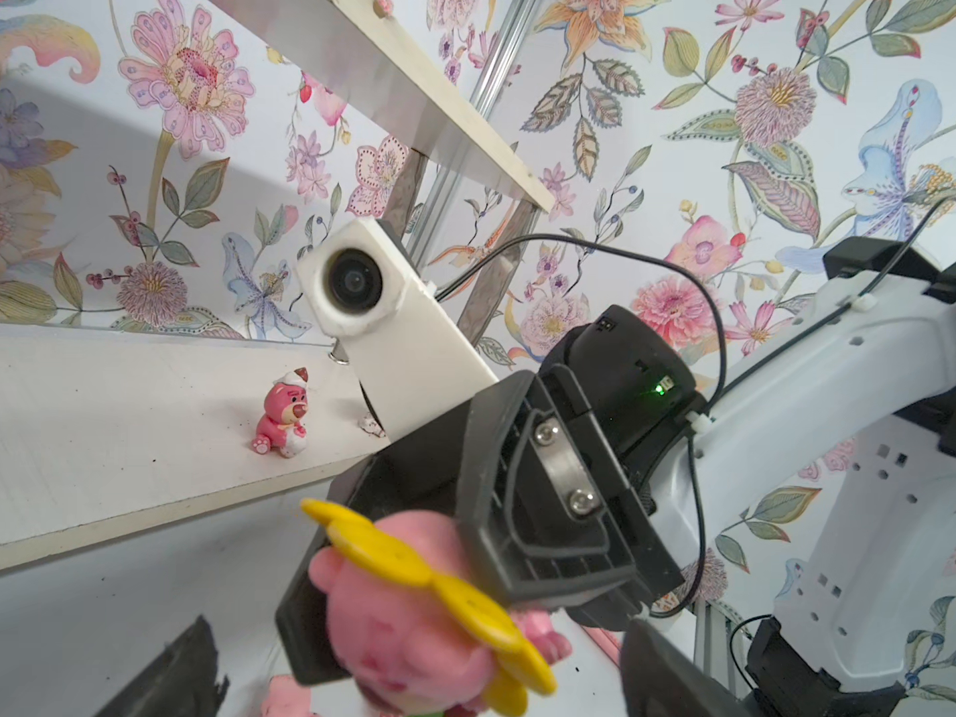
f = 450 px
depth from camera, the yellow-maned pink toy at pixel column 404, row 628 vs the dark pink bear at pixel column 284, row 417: closer
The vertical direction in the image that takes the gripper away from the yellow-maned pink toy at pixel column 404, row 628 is down.
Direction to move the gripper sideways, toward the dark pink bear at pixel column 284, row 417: left.
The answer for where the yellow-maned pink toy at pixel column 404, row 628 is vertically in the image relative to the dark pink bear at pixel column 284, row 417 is down.
